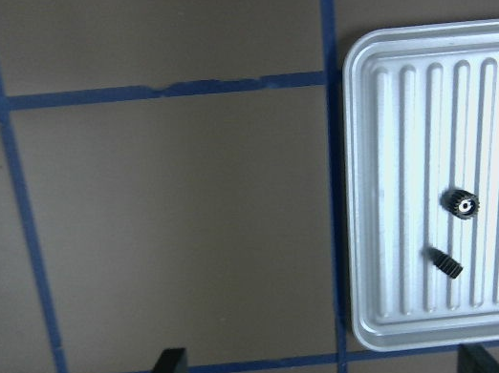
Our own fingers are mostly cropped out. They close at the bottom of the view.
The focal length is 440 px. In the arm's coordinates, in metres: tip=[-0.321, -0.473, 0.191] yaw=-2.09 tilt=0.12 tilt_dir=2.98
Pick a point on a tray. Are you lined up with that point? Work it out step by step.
Tray: pixel (472, 106)
Going straight down, the gripper lands at: (291, 215)
Offset right in the picture ≈ 0.138 m
Offset up in the picture ≈ 0.081 m
Picture right, in the arm's axes = (cos(yaw), sin(yaw)) = (cos(-2.09), sin(-2.09)) = (-0.496, -0.868)
Picture up, in the arm's axes = (-sin(yaw), cos(yaw)) = (0.868, -0.496)
Move = offset right × picture right + offset up × picture up = 0.138 × (-0.496, -0.868) + 0.081 × (0.868, -0.496) = (0.002, -0.160) m
Goal = tip + move = (-0.321, -0.473) + (0.002, -0.160) = (-0.319, -0.633) m
Length of the move = √(0.002² + (-0.160)²) = 0.160 m
Lined up (within 0.02 m)? 0.160 ≥ 0.02, so no
